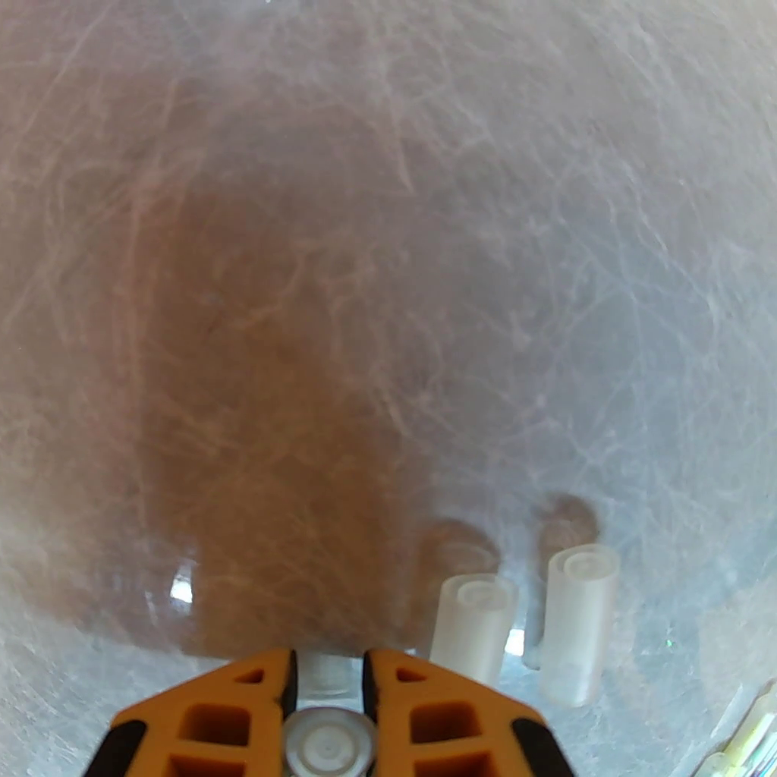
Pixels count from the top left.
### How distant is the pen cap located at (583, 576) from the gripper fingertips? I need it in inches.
2.3in

